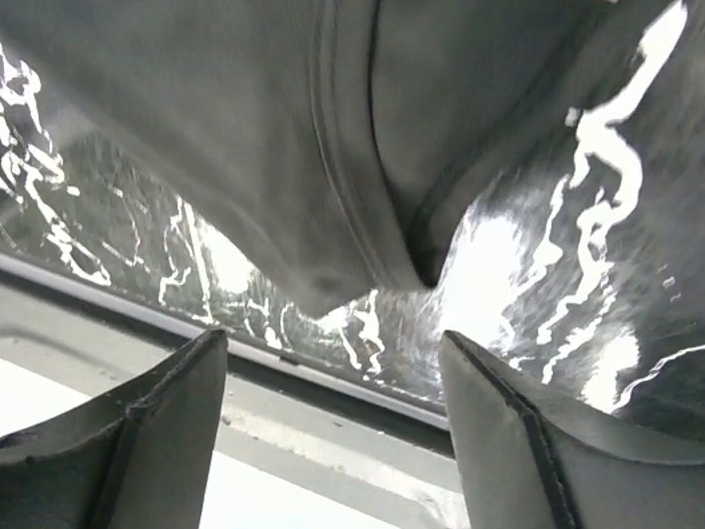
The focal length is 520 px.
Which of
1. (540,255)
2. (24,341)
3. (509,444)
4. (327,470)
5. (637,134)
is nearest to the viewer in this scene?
(509,444)

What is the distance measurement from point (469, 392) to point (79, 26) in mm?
156

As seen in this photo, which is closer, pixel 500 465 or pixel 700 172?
pixel 500 465

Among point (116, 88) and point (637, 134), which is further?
point (116, 88)

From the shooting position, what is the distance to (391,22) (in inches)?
4.94

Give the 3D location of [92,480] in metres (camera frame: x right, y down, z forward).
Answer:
(-0.035, 0.029, 0.068)

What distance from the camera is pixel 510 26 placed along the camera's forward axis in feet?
0.382

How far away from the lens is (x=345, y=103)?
0.145 metres

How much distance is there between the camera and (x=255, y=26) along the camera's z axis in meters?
0.139

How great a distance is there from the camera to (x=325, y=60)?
0.139m

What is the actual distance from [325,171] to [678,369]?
0.130 m

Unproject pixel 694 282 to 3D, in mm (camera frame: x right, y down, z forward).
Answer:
(94, 5, 145)

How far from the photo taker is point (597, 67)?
0.382ft

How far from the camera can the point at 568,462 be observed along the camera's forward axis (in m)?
0.069

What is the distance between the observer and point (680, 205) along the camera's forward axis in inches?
5.18

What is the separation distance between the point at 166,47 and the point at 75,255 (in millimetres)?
150

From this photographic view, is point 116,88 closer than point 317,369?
Yes

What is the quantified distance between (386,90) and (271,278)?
10.0cm

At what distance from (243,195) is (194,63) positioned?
1.88 inches

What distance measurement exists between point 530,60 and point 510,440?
8.3 cm

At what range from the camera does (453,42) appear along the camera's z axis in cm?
12.4

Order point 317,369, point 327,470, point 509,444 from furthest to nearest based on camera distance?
point 327,470 → point 317,369 → point 509,444

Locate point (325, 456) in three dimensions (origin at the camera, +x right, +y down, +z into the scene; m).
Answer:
(-0.017, 0.115, 0.311)
